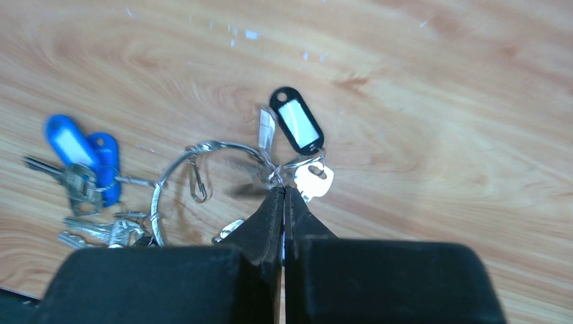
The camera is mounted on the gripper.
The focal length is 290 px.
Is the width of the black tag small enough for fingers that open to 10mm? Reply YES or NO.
NO.
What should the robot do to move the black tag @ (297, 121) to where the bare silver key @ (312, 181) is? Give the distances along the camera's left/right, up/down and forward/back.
10mm to the right, 39mm down, 4mm forward.
